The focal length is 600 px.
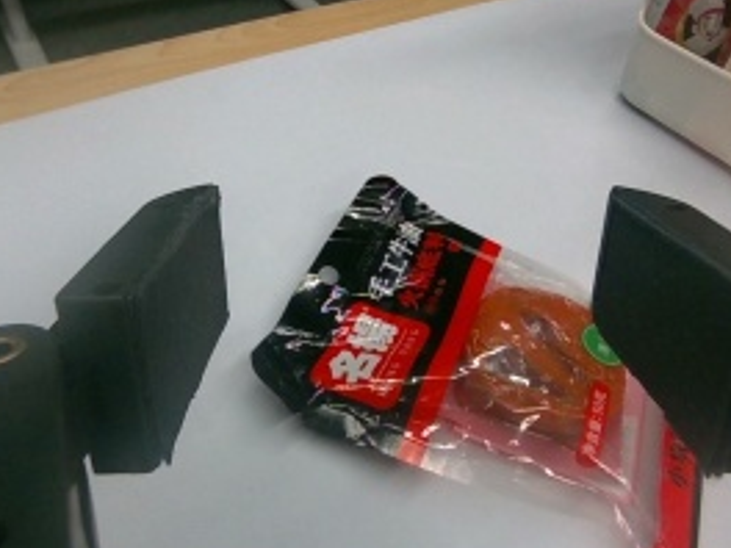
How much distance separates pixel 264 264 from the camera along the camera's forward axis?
256 millimetres

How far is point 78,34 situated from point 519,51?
1517 mm

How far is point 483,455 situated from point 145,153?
21.0cm

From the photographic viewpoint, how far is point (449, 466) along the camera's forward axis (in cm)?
20.4

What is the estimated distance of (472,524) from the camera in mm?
194

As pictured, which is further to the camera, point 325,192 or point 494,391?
point 325,192

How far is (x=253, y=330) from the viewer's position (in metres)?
0.23

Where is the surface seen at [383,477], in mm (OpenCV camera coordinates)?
(6, 67, 201)

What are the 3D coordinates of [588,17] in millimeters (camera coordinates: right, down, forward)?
(172, -197, 452)

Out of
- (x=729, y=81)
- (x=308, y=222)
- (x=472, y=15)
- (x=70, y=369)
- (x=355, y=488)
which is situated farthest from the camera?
(x=472, y=15)

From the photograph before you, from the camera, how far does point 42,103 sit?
0.33 m

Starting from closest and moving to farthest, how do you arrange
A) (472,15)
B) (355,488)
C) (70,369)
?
1. (70,369)
2. (355,488)
3. (472,15)

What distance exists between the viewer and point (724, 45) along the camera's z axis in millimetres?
330

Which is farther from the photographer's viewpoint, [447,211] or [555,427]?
[447,211]

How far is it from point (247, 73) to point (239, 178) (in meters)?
0.09

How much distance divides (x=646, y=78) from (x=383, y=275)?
8.62 inches

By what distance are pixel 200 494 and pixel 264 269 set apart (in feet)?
0.31

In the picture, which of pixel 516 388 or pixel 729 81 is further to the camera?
pixel 729 81

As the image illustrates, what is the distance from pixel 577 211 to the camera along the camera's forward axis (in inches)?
11.82

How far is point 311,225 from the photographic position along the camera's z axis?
0.897 feet

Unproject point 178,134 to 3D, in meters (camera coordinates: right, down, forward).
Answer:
(-0.095, -0.072, 0.306)

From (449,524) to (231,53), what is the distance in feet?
1.00

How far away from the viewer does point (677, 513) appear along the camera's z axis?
0.634 ft
